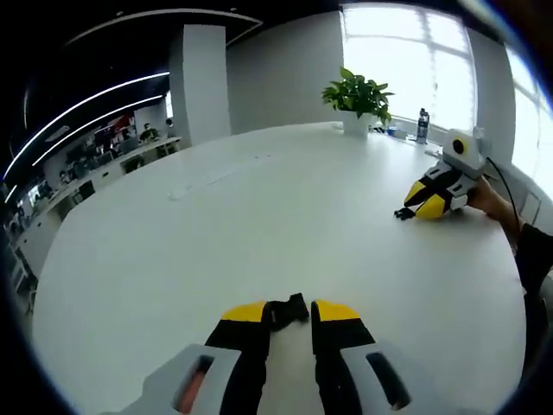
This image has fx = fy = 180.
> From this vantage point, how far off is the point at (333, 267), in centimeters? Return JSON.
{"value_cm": 15.7}
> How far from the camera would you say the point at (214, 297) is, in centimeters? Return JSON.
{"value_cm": 13.3}
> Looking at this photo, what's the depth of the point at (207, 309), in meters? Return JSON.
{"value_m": 0.123}
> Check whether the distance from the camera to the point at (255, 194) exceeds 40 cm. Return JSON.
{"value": false}
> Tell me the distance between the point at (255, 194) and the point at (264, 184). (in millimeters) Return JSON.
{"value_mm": 38}
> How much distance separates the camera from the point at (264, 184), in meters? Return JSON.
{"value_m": 0.311}
